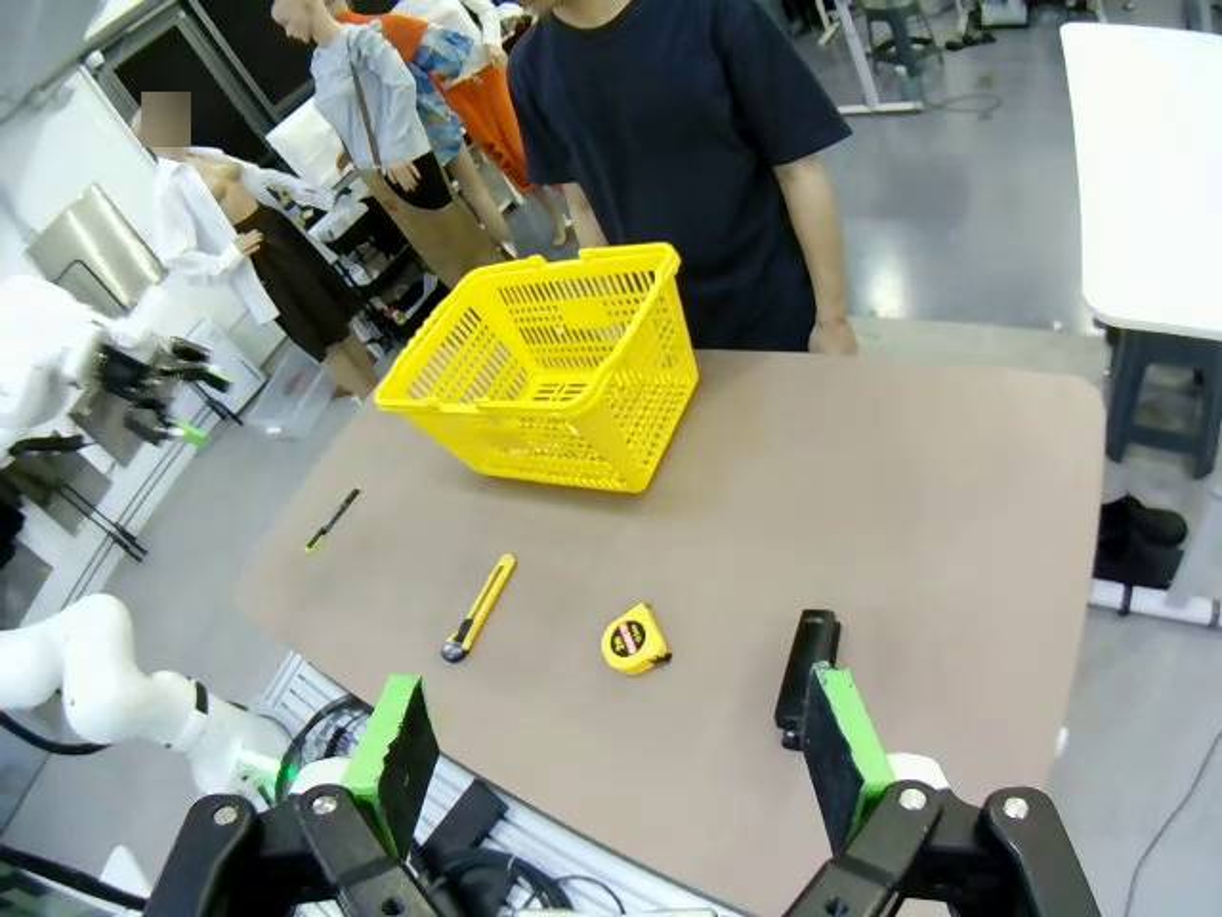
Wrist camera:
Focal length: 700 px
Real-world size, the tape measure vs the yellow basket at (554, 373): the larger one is the yellow basket.
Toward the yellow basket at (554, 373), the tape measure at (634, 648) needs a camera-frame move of 10 centimetres left, 31 centimetres up and 36 centimetres forward.
